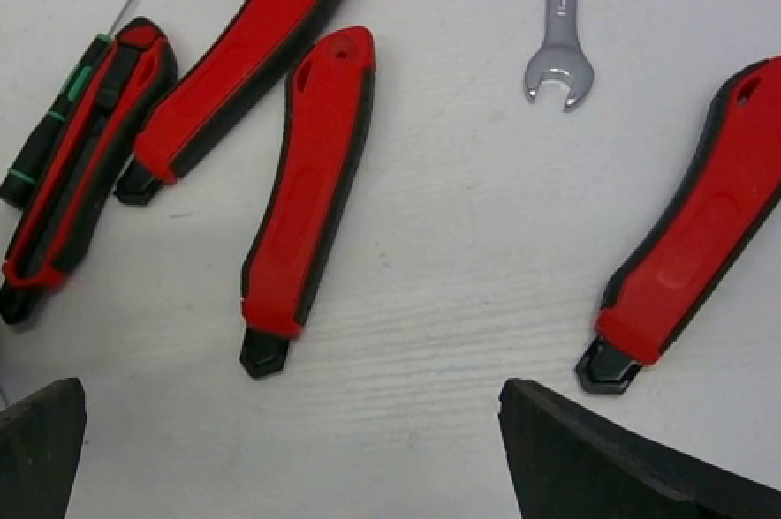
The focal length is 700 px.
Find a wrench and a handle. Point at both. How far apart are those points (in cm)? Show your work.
Wrench: pixel (561, 60), depth: about 30.6 cm
Handle: pixel (333, 78), depth: about 30.3 cm
Offset in the image plane: about 10.2 cm
Depth offset = 30.6 - 30.3 = 0.3 cm
Straight-line distance = sqrt(offset in the image plane^2 + depth offset^2) = sqrt(10.2^2 + 0.3^2) = 10.2 cm
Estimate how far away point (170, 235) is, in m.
0.320
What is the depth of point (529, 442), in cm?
13.1
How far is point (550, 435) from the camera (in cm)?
12.0
